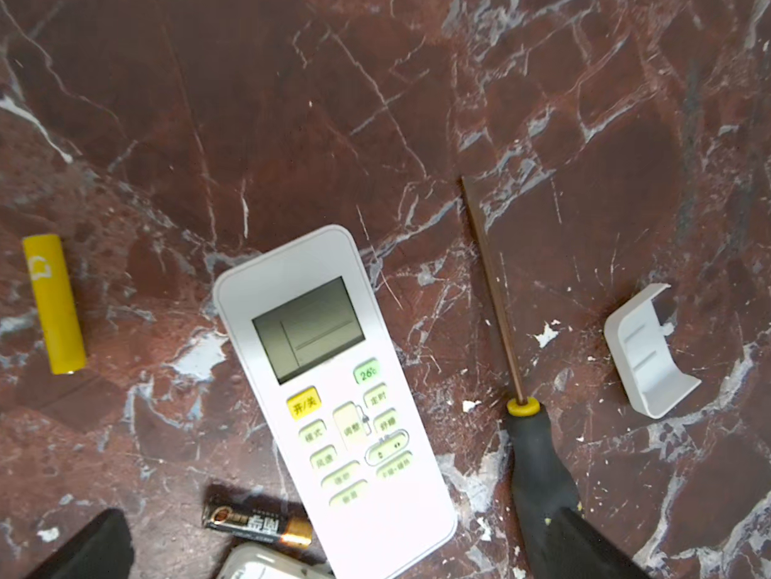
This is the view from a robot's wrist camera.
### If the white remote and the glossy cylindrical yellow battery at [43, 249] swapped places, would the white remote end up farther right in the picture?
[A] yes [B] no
[B] no

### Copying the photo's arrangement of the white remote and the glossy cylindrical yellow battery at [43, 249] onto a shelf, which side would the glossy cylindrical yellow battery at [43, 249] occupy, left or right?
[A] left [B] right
[A] left

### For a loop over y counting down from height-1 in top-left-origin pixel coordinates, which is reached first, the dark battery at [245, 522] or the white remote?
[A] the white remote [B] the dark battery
[B] the dark battery

